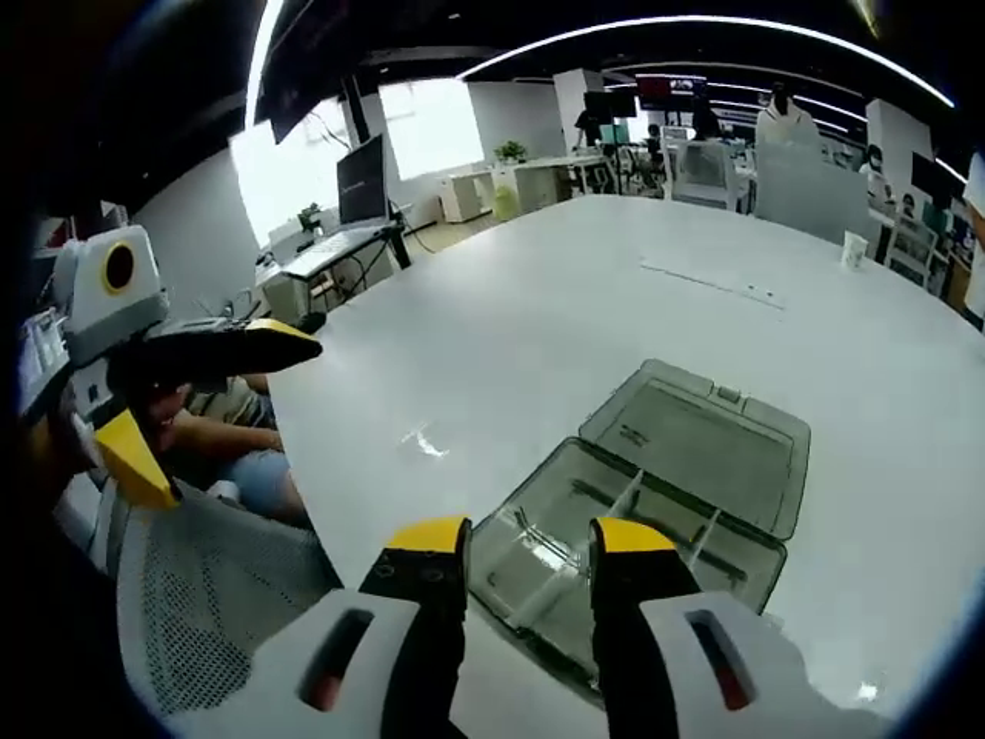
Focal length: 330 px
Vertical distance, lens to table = 21.8 cm
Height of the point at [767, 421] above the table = 2.4 cm
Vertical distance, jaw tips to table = 9.3 cm
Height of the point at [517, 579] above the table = 0.0 cm
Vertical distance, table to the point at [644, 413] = 2.5 cm
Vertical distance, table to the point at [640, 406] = 2.6 cm
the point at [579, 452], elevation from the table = 3.8 cm
